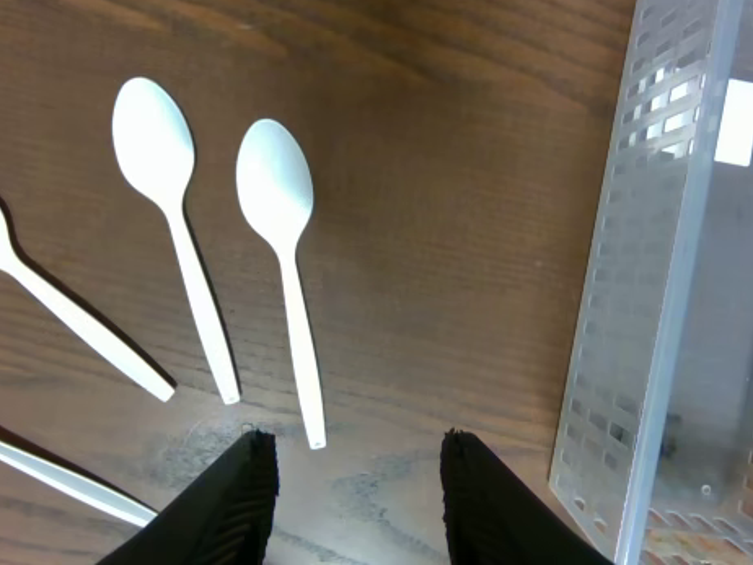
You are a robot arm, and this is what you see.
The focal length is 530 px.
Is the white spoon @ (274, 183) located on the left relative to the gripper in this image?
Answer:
yes
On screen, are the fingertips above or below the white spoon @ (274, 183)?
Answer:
below
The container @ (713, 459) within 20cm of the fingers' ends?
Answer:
no
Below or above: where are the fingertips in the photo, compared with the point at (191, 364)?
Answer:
below
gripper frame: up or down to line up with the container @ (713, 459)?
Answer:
down
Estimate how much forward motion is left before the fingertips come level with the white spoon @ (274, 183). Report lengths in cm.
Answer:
19.1cm
